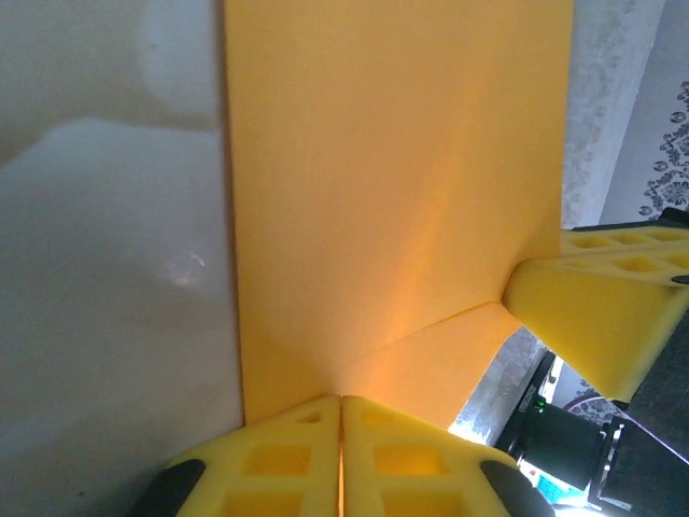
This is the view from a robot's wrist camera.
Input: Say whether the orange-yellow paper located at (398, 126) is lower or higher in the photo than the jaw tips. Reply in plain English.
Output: The orange-yellow paper located at (398, 126) is higher in the photo.
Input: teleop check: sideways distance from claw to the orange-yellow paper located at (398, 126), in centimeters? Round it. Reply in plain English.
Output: It comes to 1 centimeter to the right.
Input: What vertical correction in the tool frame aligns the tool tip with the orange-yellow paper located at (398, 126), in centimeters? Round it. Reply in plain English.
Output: 6 centimeters up in the tool frame.
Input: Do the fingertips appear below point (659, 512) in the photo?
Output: No.
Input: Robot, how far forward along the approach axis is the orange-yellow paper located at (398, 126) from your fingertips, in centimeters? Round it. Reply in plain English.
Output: 2 centimeters ahead.
